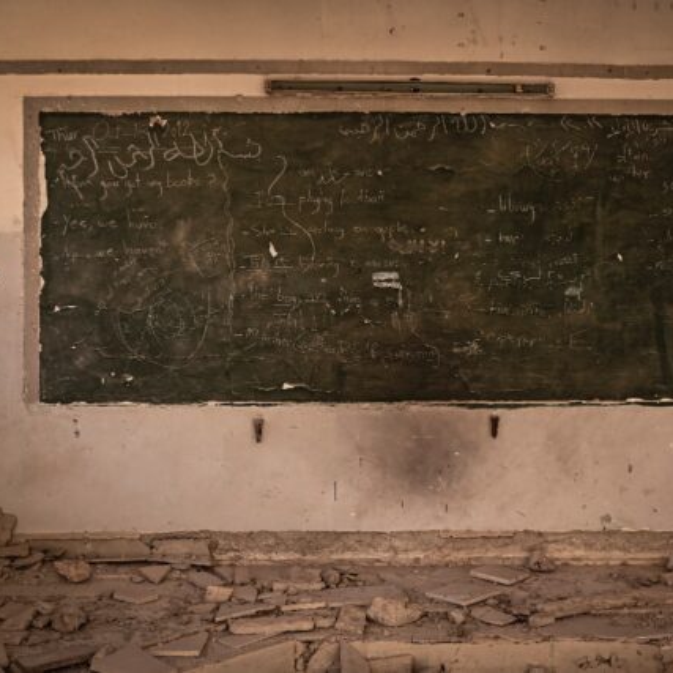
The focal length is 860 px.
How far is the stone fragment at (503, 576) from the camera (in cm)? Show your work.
Edges: (469, 571), (526, 579)
Real size ≈ 32.0 cm
Size in pixels = √((526 − 469)² + (579 − 571)²) = 58 px
Depth = focal length × real size / size in pixels = 860 × 32.0 / 58 = 474.5 cm
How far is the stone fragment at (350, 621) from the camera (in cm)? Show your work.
Edges: (334, 623), (367, 623)
Real size ≈ 16.2 cm
Size in pixels = 367 − 334 = 33 px
Depth = focal length × real size / size in pixels = 860 × 16.2 / 33 = 422.2 cm
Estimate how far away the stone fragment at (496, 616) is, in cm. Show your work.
Edges: (470, 609), (515, 622)
Real size ≈ 23.3 cm
Size in pixels = √((515 − 470)² + (622 − 609)²) = 47 px
Depth = focal length × real size / size in pixels = 860 × 23.3 / 47 = 426.3 cm
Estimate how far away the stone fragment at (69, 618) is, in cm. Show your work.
Edges: (50, 619), (87, 619)
Real size ≈ 17.9 cm
Size in pixels = 87 − 50 = 37 px
Depth = focal length × real size / size in pixels = 860 × 17.9 / 37 = 416.1 cm
